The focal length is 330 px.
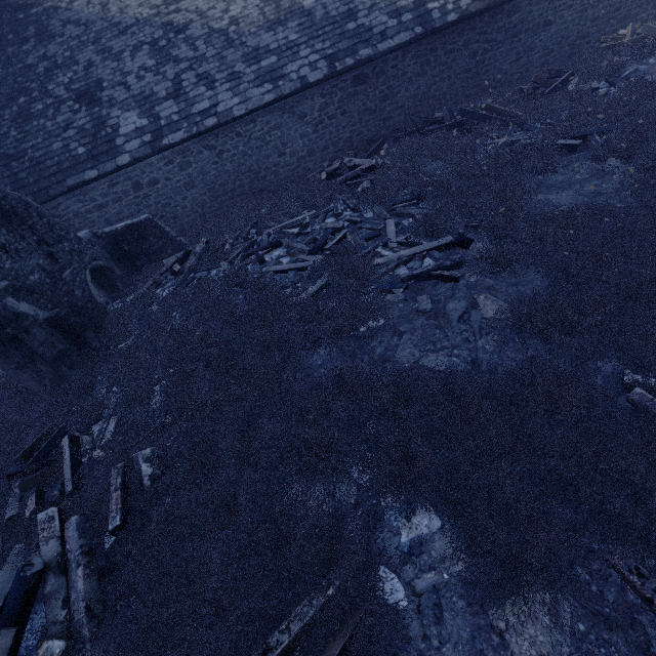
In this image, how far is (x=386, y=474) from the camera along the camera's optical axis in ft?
11.7

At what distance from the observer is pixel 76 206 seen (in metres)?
11.1

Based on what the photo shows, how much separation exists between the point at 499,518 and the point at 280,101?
1253 centimetres

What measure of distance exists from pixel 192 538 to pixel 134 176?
37.9 ft

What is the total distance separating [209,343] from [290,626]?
4.69m

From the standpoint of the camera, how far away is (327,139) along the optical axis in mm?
11852

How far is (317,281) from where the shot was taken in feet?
22.3

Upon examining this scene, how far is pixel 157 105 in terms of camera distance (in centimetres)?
1075

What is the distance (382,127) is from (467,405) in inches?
461

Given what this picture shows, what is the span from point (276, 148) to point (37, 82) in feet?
26.9

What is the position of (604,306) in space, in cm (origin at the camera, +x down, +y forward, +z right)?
(-27, 419, 353)

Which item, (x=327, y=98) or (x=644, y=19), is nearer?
(x=327, y=98)

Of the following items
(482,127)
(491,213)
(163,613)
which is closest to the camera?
(163,613)

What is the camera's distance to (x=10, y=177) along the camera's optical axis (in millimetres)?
10688

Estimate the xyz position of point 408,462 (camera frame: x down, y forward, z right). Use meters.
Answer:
(1.52, 3.69, 0.91)

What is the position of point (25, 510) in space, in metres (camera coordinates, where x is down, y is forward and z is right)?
(2.51, 4.51, -4.16)

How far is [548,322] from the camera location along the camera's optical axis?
4336 millimetres

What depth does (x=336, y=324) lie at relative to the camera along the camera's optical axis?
5.48 metres

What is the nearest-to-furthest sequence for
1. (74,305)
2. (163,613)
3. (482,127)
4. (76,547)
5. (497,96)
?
1. (163,613)
2. (76,547)
3. (74,305)
4. (482,127)
5. (497,96)

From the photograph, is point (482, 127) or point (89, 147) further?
point (89, 147)

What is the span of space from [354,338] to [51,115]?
13.2 meters

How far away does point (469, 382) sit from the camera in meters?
3.93

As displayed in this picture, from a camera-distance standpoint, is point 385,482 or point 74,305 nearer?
point 385,482
